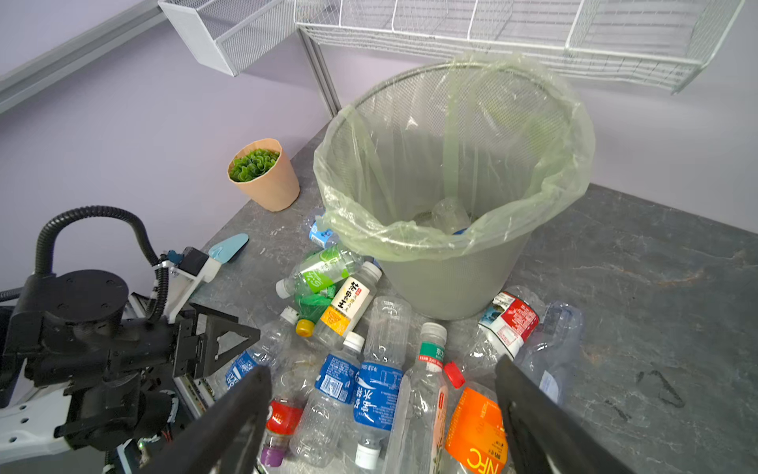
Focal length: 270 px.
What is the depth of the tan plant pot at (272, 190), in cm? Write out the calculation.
True span ≈ 12.4 cm
Edge pixels: (249, 196), (285, 153)
Apparent span = √((285 − 249)² + (196 − 153)²) = 56 px
Distance = focal length × true span ÷ apparent span = 270 × 12.4 ÷ 56 = 59.8 cm
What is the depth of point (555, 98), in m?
0.268
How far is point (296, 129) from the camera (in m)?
0.814
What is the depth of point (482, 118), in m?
0.371
